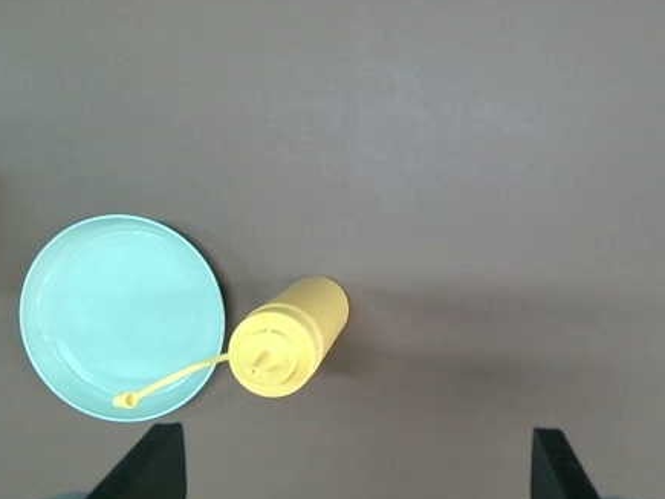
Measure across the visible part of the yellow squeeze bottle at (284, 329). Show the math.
Physical size ≈ 5.6 cm
Edges: (262, 306), (319, 364)
Apparent size = √((319 − 262)² + (364 − 306)²) = 81 px
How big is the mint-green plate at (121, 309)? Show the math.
Physical size ≈ 19.7 cm
Edges: (122, 215), (122, 420)
Apparent size = 420 − 215 = 205 px
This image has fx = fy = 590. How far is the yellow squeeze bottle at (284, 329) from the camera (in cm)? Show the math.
Depth = focal length × physical size ÷ apparent size = 590 × 5.6 ÷ 81 = 40.8 cm
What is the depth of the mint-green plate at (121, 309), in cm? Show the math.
Depth = focal length × physical size ÷ apparent size = 590 × 19.7 ÷ 205 = 56.7 cm
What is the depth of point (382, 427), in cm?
57.9
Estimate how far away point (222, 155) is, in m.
0.568
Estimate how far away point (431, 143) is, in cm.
56.0
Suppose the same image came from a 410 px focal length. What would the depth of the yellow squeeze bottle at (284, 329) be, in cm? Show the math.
Depth = focal length × physical size ÷ apparent size = 410 × 5.6 ÷ 81 = 28.3 cm
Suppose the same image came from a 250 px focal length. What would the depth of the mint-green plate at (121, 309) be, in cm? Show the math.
Depth = focal length × physical size ÷ apparent size = 250 × 19.7 ÷ 205 = 24.0 cm
